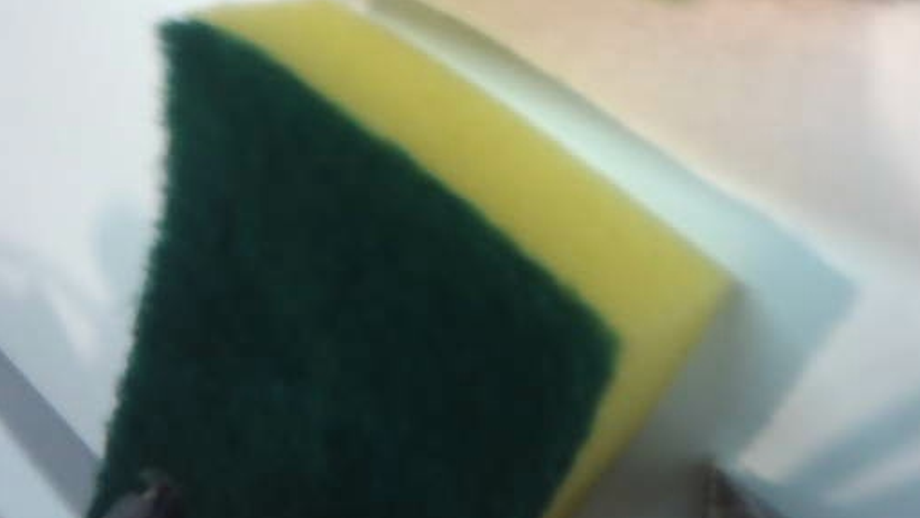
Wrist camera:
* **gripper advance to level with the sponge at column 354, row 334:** 1.2 cm
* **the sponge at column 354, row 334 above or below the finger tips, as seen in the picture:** Above
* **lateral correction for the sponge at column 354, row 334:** Left
